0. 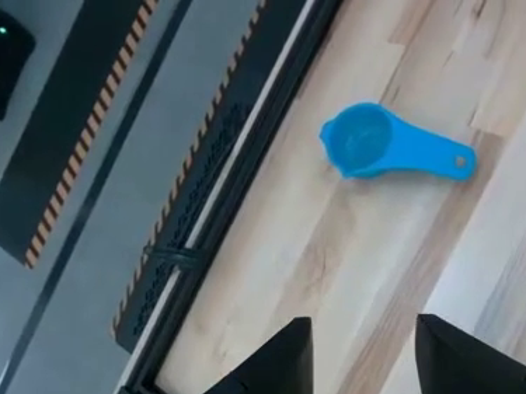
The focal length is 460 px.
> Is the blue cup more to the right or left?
right
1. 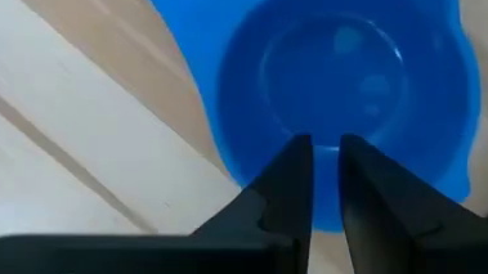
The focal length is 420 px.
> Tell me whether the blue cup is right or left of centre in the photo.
right
